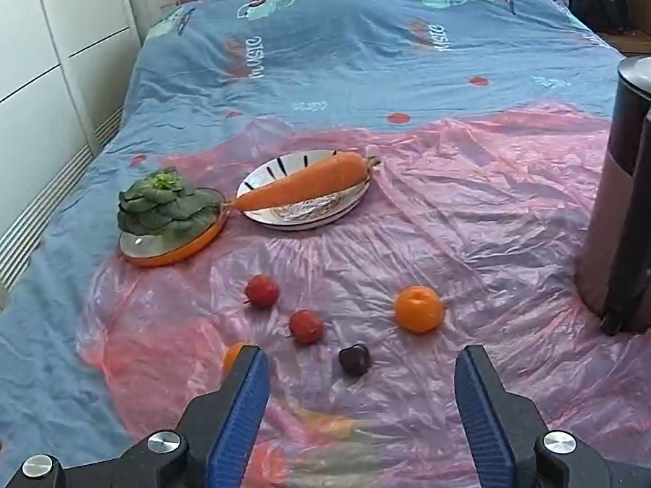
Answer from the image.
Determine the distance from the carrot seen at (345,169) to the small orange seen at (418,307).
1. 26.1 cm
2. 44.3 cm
1. 26.1 cm
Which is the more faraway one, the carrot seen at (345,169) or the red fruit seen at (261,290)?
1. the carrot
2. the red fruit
1. the carrot
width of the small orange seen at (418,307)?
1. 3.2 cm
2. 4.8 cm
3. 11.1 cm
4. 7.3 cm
2. 4.8 cm
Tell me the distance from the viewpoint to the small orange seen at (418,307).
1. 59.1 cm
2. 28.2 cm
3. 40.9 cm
3. 40.9 cm
